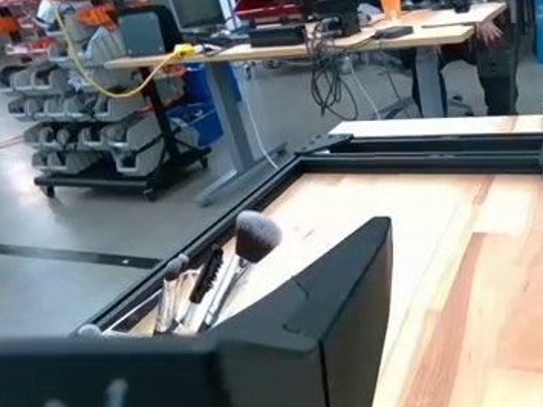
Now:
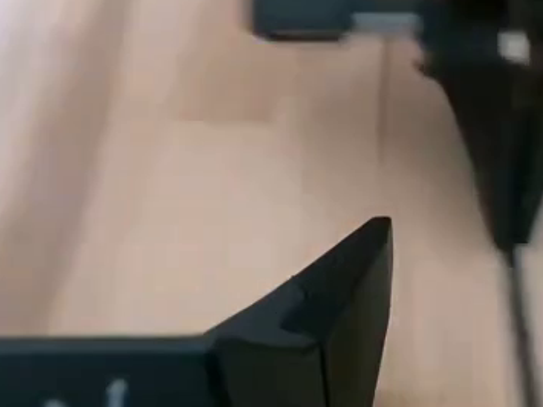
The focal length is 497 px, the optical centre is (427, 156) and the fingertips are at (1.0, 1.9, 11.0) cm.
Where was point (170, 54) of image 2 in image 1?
[494, 327]
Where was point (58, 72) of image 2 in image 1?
[428, 333]
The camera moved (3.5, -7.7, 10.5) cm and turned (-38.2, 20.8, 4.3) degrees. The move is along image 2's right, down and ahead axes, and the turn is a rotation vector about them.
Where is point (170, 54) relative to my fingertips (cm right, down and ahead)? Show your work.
Match in image 1: (494, 327)
Lens distortion: small
Corrected for the turn = (494, 327) rotated by (38.2, -20.8, -4.3) degrees = (304, -19)
Disparity in x = 304 - 170 = 134 px
Pixels from centre = 304 - 427 = -123 px
Depth = (focal length * move right - pixels from centre * move ahead) / disparity = (497 * 3.5 - (-123) * 10.5) / 134 = (1739.5 - (-1291.5)) / 134 = 3031 / 134 = 22.6 cm
Right of the camera = (x - centre x) * depth / focal length = (170 - 427) * 22.6 / 497 = -11.7 cm
Down from the camera = (y - centre y) * depth / focal length = (54 - 156) * 22.6 / 497 = -4.6 cm
Offset = (right, down, depth) - fingertips = (-11.7, -4.6, 22.6) - (1.0, 1.9, 11.0) = (-12.7, -6.5, 11.6) cm
Between the fingers? no
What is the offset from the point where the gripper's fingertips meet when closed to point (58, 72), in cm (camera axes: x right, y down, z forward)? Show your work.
Match in image 1: (428, 333)
Lens distortion: small
Corrected for the turn = (428, 333) rotated by (38.2, -20.8, -4.3) degrees = (234, -8)
Disparity in x = 234 - 58 = 176 px
Pixels from centre = 234 - 427 = -193 px
Depth = (focal length * move right - pixels from centre * move ahead) / disparity = (497 * 3.5 - (-193) * 10.5) / 176 = (1739.5 - (-2026.5)) / 176 = 3766 / 176 = 21.4 cm
Right of the camera ≈ -16.1 cm
Down from the camera ≈ -3.6 cm
Offset = (right, down, depth) - fingertips = (-16.1, -3.6, 21.4) - (1.0, 1.9, 11.0) = (-17.1, -5.5, 10.4) cm
Between the fingers? no
